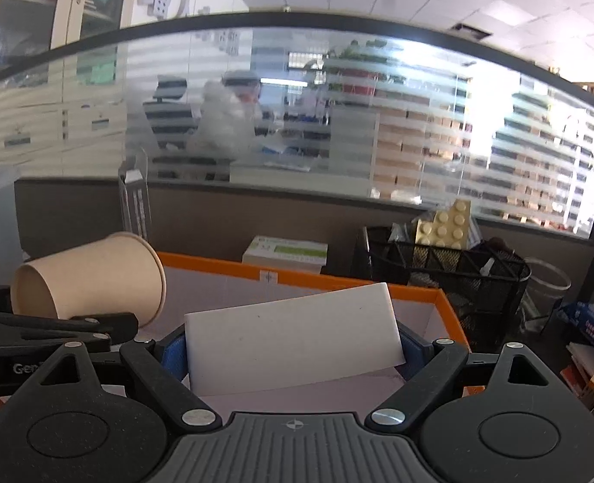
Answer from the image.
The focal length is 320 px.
**In the actual world, the white rectangular block @ <292, 340> is how far from the point at <352, 98>? Reply in plain English.**
The 3D distance between the white rectangular block @ <292, 340> and the point at <352, 98> comes to 0.307 m.

**distance from camera to the point at <352, 98>? Reply in plain English.**
The point at <352, 98> has a depth from the camera of 0.334 m.

**Given the point at <386, 29> and the white rectangular block @ <292, 340>, return the one farther from the camera. Reply in plain English.**
In this photo, of the point at <386, 29> and the white rectangular block @ <292, 340>, the more distant one is the point at <386, 29>.

**depth from camera for the point at <214, 104>
Reply in plain English.**
Relative to the camera, the point at <214, 104> sits at a depth of 0.352 m.

**At what distance from the camera does the point at <60, 454> appear? Reply in plain English.**
The distance between the camera and the point at <60, 454> comes out to 0.035 m.

**camera to the point at <456, 366> distance pls
Reply in plain English.**
The picture puts the point at <456, 366> at a depth of 0.073 m.

**From where this photo was taken, how far away is the point at <559, 325>? Reply in plain English.**
The point at <559, 325> is at a depth of 0.329 m.

**From where this photo was taken, how far away is the point at <416, 183>? Reply in plain English.**
From where the picture was taken, the point at <416, 183> is about 0.361 m away.

